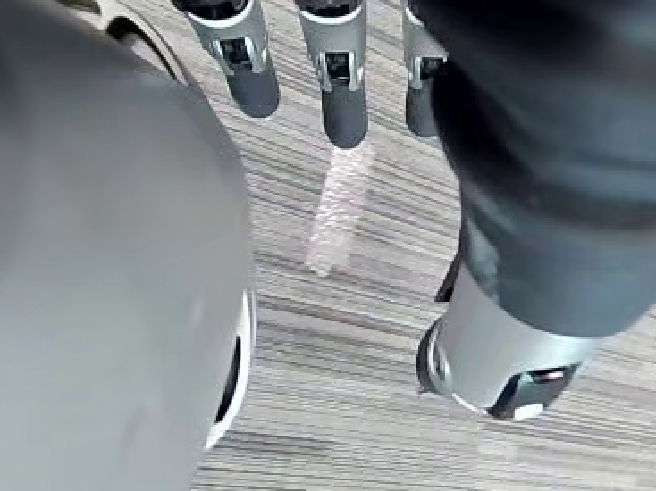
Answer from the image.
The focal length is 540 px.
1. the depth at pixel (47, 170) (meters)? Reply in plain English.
Along the camera's viewing axis, pixel (47, 170) is 0.116 m out.
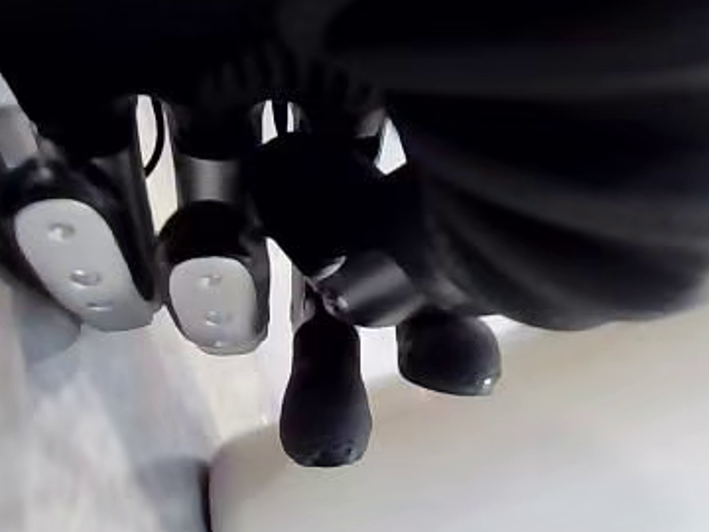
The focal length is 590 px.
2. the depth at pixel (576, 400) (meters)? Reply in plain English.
Along the camera's viewing axis, pixel (576, 400) is 0.129 m out.
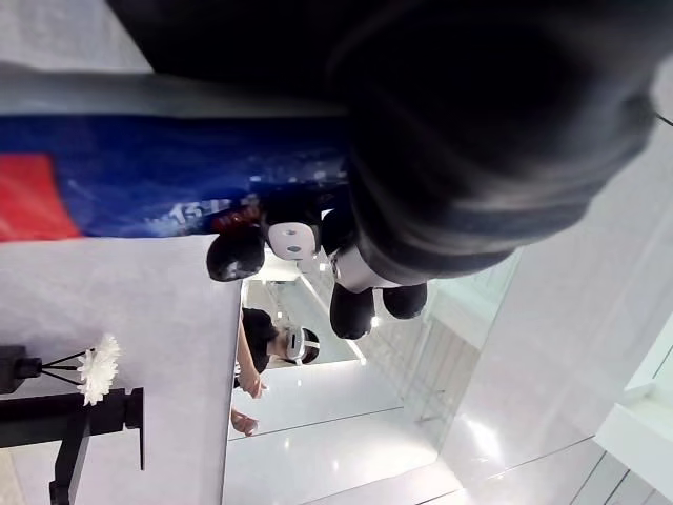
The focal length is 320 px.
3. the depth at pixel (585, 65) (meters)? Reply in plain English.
Along the camera's viewing axis, pixel (585, 65) is 0.041 m out.
